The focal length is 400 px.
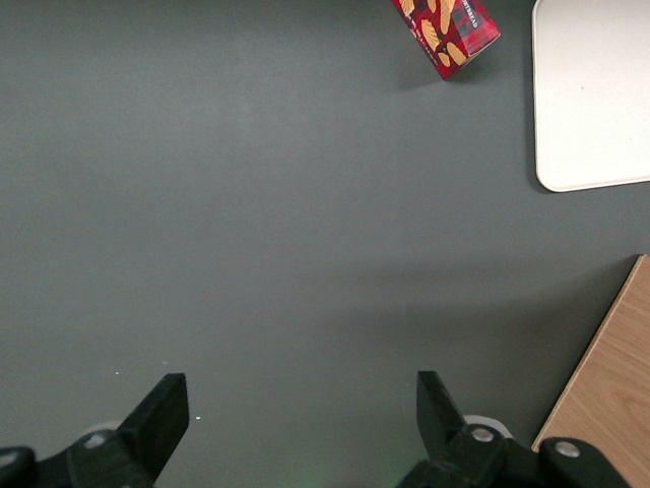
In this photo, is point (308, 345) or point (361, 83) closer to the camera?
point (361, 83)

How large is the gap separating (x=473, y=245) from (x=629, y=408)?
0.277 meters

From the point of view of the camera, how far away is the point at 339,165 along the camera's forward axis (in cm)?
56.1

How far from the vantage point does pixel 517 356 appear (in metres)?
0.611

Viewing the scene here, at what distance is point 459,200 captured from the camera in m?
0.566

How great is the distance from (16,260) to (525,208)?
2.510 feet

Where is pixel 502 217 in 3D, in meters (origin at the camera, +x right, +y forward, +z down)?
(0.253, 0.570, -0.047)

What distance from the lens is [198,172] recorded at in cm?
56.7

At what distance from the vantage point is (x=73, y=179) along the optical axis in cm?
57.2

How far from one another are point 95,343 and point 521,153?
70.6cm

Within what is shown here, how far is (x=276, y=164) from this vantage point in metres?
0.562

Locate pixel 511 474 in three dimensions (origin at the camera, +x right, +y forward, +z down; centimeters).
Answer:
(4.5, 9.7, 5.6)

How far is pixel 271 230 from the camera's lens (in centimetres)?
58.1

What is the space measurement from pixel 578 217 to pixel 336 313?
1.247 feet

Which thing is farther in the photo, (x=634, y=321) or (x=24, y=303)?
(x=24, y=303)

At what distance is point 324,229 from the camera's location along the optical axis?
579 millimetres

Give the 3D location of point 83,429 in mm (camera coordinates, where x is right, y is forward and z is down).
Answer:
(-407, 653, 300)

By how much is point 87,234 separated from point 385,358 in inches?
19.33

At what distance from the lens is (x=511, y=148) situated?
0.550 metres

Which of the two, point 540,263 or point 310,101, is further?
point 540,263

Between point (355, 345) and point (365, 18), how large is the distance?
1.526 feet
